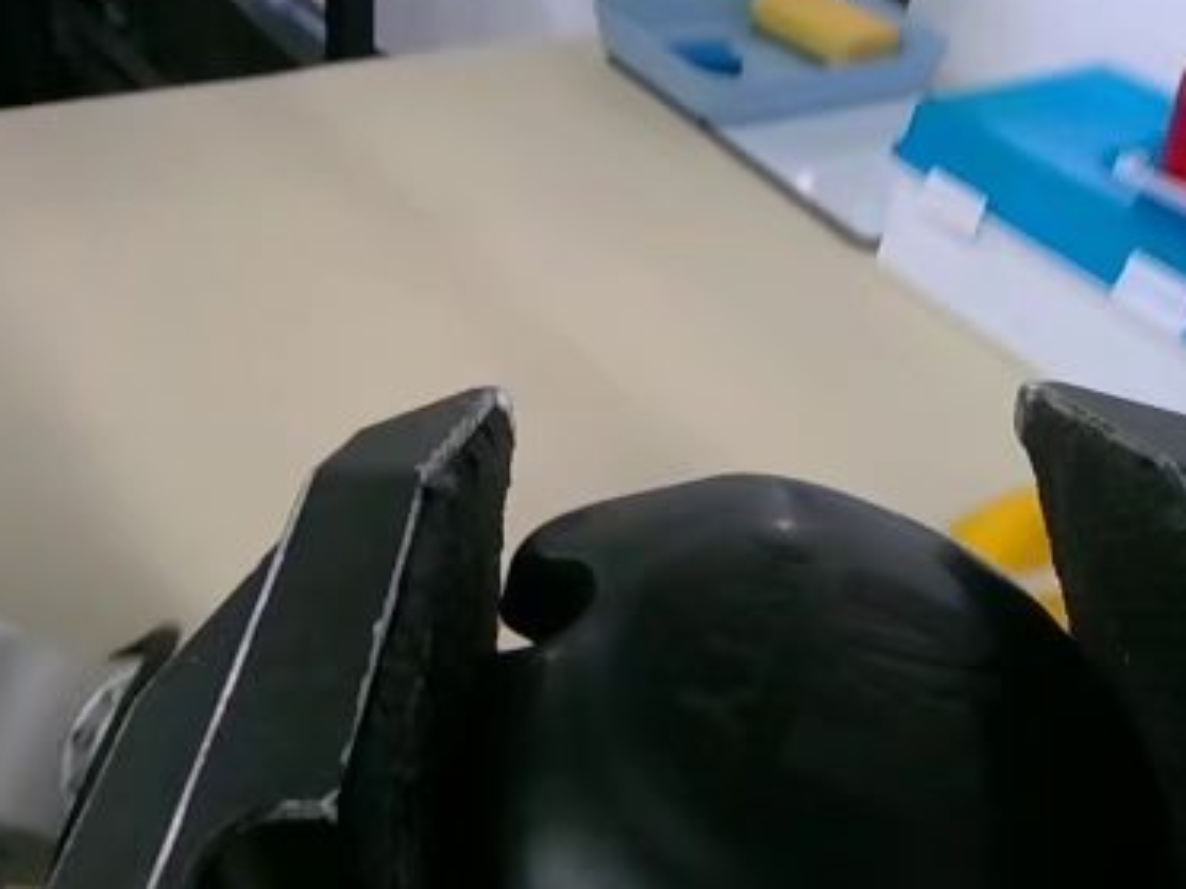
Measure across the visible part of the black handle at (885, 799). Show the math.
Real span: about 4.0 cm
Opposite edges: (476, 799), (1155, 799)
Apparent span = 1155 - 476 = 679 px
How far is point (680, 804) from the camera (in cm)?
6.6
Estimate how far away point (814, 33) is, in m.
0.894
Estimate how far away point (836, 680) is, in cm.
7.2
